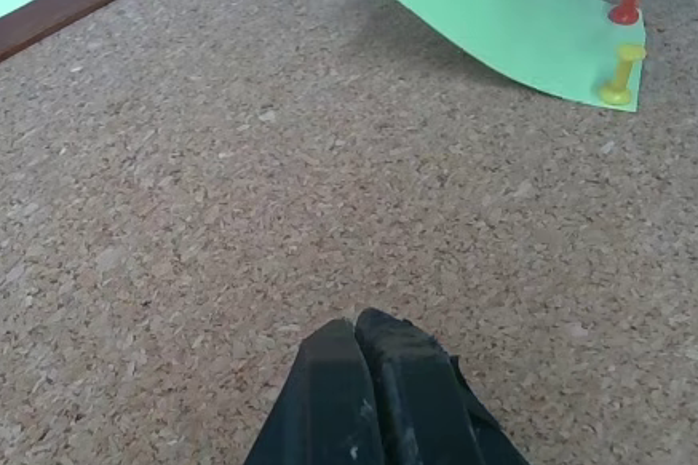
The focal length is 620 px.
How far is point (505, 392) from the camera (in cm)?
10.1
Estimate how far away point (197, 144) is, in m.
0.146
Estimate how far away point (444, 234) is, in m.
0.124
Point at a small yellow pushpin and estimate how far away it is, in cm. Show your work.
Position in the image: (614, 93)
Opposite edges: (612, 104), (632, 43)
Span in the image = √((632 − 612)² + (104 − 43)²) = 64 px
Real span ≈ 1.5 cm
Depth = focal length × real span ÷ span in the image = 620 × 1.5 ÷ 64 = 14.5 cm
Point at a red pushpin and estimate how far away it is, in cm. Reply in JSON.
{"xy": [623, 13], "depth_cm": 17.1}
